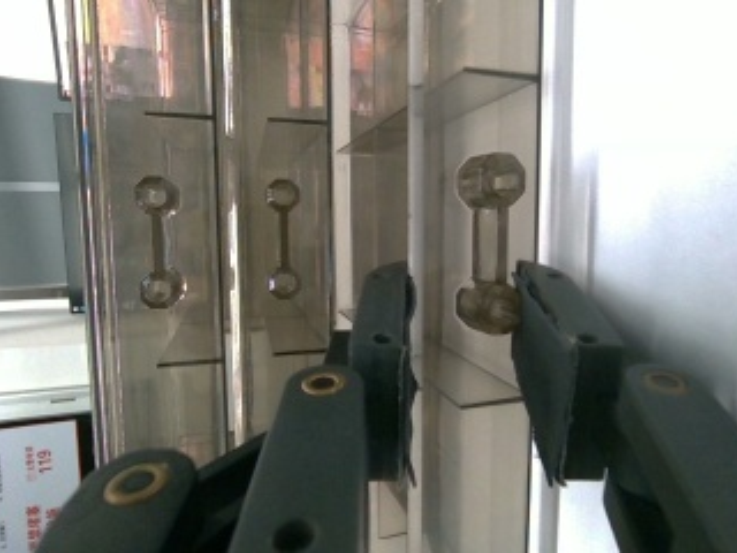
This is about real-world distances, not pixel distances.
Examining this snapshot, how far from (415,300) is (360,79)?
0.285 ft

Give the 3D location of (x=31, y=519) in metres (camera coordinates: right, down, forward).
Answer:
(-0.810, 0.587, 1.271)

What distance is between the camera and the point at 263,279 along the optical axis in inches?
6.04

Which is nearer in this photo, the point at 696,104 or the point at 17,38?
the point at 696,104

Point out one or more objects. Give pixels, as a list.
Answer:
- clear drawer handle [491, 243]

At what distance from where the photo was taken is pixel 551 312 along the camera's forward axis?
0.07 meters

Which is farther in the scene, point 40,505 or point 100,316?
point 40,505

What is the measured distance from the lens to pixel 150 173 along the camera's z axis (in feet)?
0.47

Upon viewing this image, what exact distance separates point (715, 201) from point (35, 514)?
1.59 metres

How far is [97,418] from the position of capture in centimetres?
14.7

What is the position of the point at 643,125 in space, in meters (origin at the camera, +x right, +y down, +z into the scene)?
(0.049, -0.027, 0.085)

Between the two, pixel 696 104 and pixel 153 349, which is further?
pixel 153 349

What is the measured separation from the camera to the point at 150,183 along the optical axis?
136 mm

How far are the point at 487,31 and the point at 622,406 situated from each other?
0.241 ft

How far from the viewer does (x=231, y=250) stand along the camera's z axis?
0.15 meters

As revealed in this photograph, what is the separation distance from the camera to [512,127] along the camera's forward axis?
0.10m

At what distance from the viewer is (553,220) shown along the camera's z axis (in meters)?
0.10
